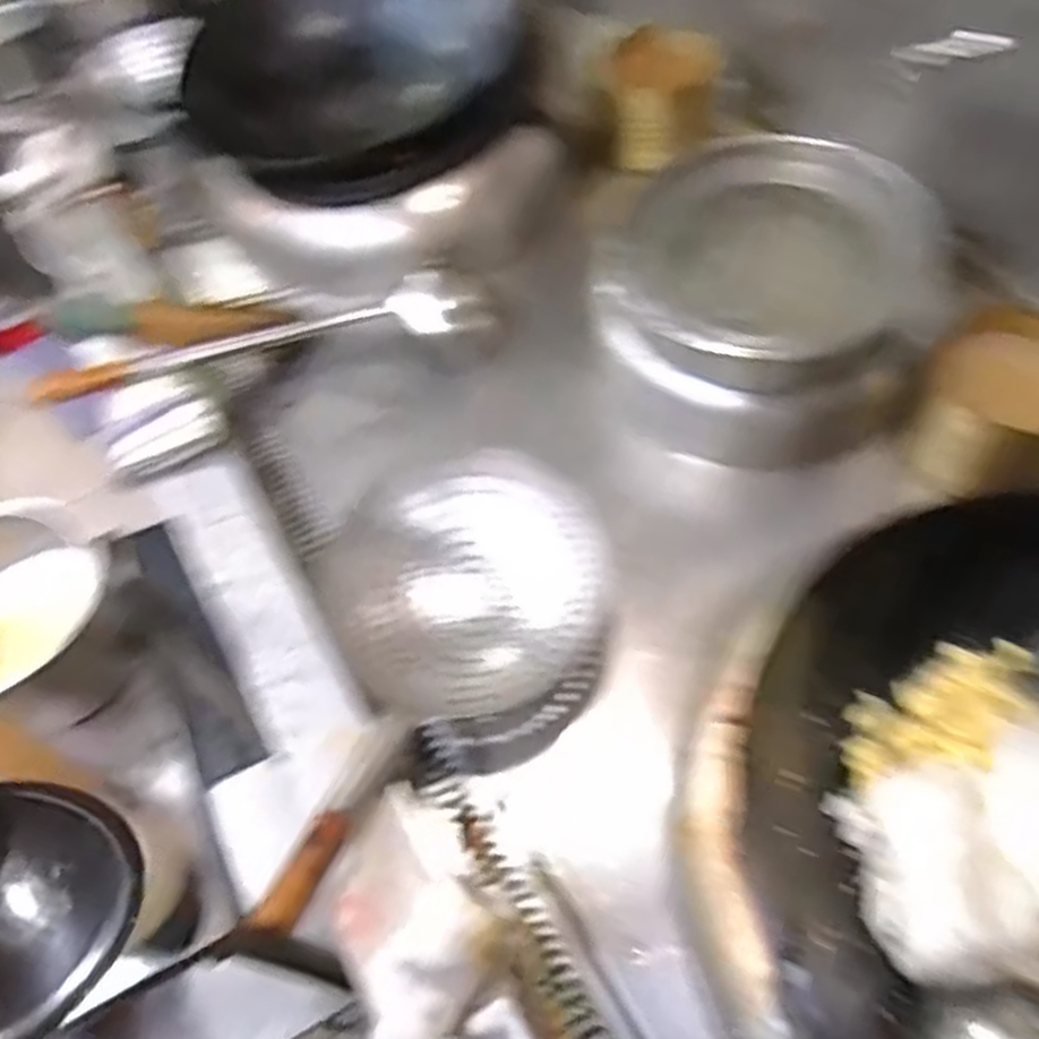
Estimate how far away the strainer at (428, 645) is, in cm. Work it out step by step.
Edge pixels: (245, 921), (610, 595)
Physical size ≈ 46.4 cm
Apparent size = √((610 − 245)² + (921 − 595)²) = 489 px
Focal length ≈ 880 px
Distance = focal length × physical size / apparent size = 880 × 46.4 / 489 = 83.5 cm
